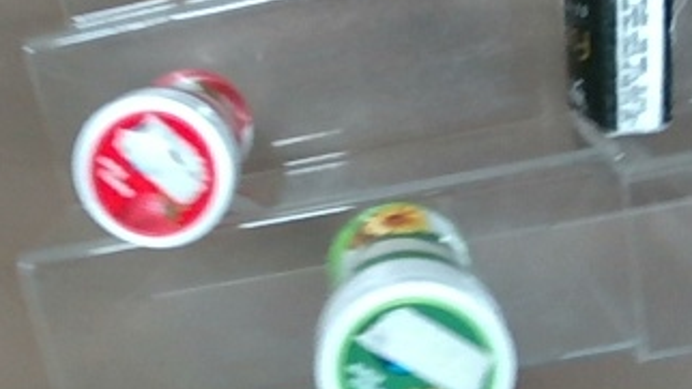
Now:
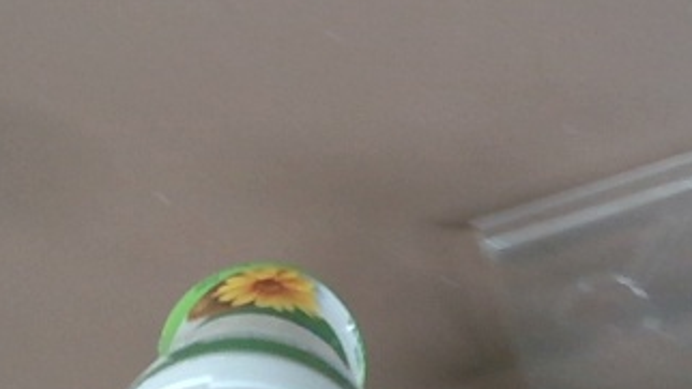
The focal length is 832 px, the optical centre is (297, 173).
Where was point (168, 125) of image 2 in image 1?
out of view
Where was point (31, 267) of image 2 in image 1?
out of view
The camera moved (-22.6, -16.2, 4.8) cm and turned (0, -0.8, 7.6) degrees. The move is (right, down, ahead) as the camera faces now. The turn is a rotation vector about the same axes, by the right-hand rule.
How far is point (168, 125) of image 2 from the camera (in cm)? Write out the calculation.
Match in image 1: out of view, so can't triangulate
Depth ≈ 37.7 cm
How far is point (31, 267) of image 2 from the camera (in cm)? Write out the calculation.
Match in image 1: out of view, so can't triangulate
Depth ≈ 39.7 cm
